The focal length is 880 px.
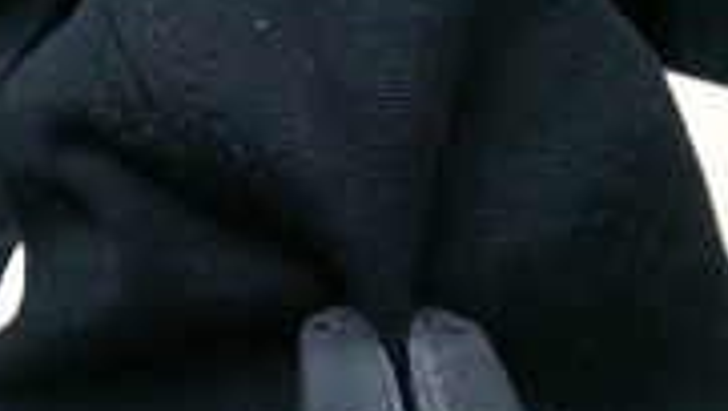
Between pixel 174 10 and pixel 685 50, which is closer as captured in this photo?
pixel 174 10

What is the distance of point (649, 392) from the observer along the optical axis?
140 mm

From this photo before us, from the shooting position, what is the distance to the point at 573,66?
0.436 feet

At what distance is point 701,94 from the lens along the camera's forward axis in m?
0.610

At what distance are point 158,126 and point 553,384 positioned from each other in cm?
7.0

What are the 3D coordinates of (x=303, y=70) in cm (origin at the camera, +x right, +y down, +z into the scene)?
(-0.8, -1.7, 11.2)

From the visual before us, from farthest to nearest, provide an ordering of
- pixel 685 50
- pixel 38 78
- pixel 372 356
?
pixel 685 50
pixel 38 78
pixel 372 356

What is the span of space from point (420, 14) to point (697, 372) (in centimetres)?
7.3

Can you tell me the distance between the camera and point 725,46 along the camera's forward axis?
5.030 feet

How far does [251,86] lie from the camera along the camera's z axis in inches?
4.25

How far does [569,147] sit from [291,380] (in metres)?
0.051

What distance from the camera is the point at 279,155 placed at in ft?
0.347

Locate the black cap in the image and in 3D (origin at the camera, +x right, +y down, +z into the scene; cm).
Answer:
[351, 126], at (-0.2, -1.0, 11.1)

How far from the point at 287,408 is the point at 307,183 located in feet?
0.107

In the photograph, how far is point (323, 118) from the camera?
0.360 feet

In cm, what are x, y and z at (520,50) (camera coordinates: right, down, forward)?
(2.2, -2.2, 13.2)

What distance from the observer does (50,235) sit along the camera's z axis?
0.408ft

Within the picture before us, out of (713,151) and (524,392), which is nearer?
(524,392)
